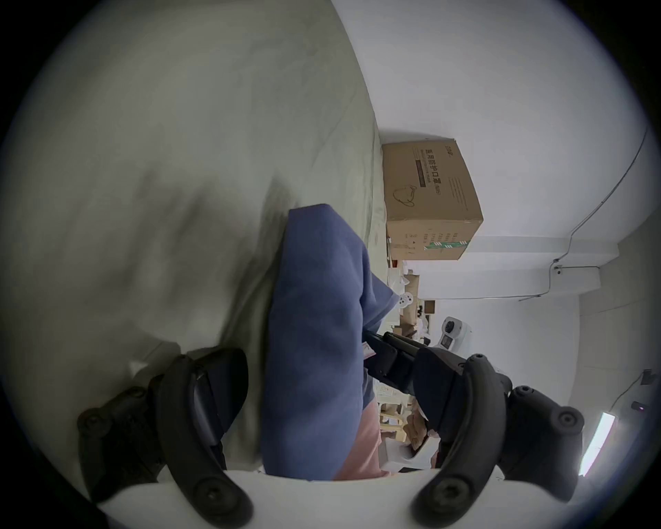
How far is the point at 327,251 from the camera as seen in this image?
0.373ft

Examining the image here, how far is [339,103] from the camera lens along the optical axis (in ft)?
0.833

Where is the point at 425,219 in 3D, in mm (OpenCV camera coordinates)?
(439, -215, 827)

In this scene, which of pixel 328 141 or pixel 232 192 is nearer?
pixel 232 192

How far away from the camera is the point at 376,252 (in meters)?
0.540

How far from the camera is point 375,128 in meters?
0.805

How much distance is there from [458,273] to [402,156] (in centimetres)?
250.6

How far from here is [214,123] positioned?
0.227ft

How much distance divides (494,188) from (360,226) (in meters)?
1.629

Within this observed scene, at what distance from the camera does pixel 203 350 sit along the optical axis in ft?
0.229

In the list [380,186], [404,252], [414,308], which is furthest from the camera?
[414,308]

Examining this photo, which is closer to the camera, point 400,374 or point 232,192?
point 232,192

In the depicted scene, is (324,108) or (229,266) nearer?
(229,266)

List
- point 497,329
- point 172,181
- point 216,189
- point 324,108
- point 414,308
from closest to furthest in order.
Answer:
point 172,181, point 216,189, point 324,108, point 414,308, point 497,329

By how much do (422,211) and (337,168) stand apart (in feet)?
2.462

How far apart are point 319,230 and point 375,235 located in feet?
1.466

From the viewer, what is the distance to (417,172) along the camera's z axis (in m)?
0.922

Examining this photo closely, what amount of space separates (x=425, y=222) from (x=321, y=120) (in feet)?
2.606

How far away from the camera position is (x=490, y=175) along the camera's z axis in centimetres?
105.7

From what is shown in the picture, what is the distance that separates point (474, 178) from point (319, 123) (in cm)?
156.8

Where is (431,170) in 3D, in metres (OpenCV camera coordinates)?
(0.550, -0.517, 0.894)

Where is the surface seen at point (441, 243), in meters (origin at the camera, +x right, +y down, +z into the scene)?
(0.627, -0.125, 0.993)

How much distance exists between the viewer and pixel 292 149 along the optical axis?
139 millimetres
